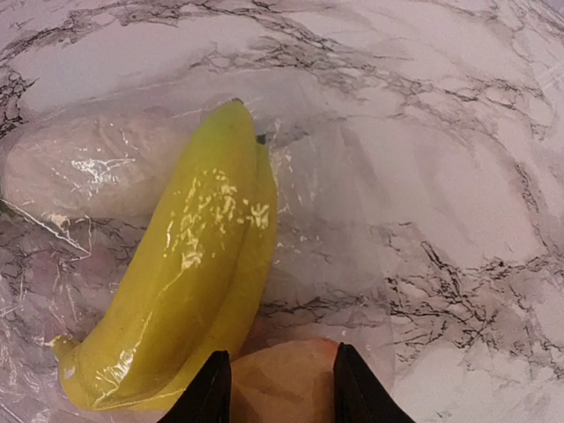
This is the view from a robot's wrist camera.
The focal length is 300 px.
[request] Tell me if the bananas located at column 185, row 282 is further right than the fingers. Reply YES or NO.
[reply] NO.
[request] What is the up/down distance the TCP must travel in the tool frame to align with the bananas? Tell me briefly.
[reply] Just 29 millimeters up.
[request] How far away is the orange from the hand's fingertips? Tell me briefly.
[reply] That's about 9 millimeters.
